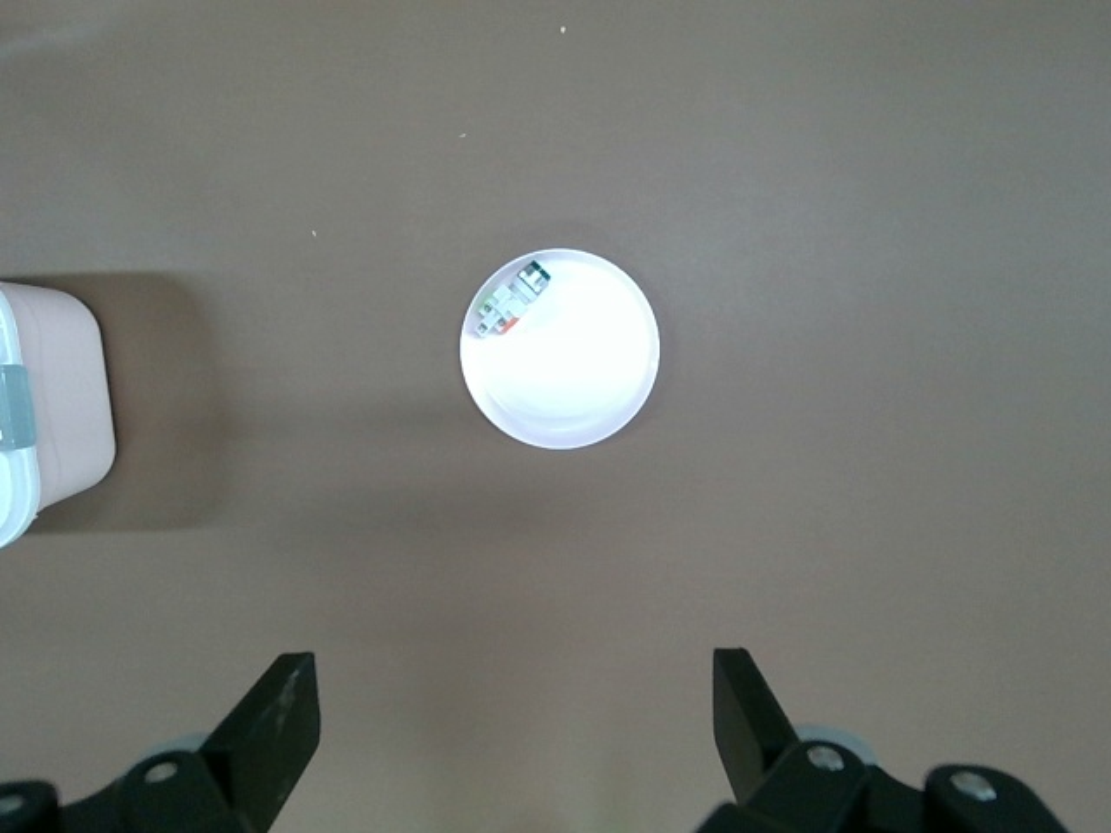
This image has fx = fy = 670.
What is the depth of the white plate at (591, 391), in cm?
62.0
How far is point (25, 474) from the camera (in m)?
0.52
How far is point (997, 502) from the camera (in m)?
0.64
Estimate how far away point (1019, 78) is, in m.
0.59
